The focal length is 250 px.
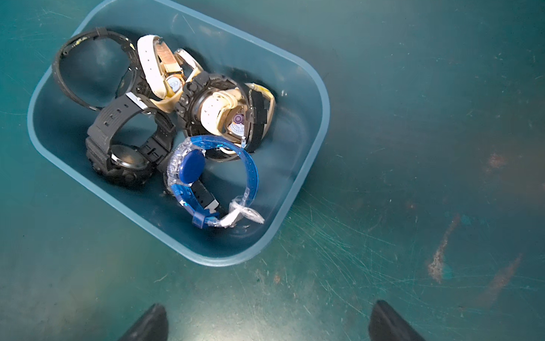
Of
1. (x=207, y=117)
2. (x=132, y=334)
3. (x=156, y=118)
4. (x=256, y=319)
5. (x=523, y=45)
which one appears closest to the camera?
(x=132, y=334)

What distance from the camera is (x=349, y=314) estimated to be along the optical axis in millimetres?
216

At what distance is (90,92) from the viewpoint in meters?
0.253

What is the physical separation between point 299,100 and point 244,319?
7.61 inches

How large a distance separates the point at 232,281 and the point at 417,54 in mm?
285

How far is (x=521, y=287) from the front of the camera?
0.704 ft

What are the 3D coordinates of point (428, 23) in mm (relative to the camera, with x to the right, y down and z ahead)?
(166, -146, 285)

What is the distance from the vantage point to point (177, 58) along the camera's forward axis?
248 mm

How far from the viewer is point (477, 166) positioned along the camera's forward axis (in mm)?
242

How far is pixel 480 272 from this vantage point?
219 mm

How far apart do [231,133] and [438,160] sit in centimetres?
19.4

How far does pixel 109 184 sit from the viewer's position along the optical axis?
0.207 meters

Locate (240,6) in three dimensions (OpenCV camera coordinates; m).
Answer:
(-0.039, -0.182, 0.308)

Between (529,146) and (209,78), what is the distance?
29.8 cm

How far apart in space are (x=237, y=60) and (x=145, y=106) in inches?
3.85

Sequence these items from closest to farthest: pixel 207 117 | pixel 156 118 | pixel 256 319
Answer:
pixel 207 117, pixel 256 319, pixel 156 118

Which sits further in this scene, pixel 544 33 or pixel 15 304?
pixel 544 33

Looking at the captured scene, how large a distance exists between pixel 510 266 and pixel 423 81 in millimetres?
174

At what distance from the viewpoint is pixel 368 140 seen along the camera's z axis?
0.255 m

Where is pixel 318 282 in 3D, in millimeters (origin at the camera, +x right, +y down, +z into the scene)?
(41, 94, 224)

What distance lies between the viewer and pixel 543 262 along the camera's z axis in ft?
0.717

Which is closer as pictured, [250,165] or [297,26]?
[250,165]

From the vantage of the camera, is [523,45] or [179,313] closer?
[179,313]
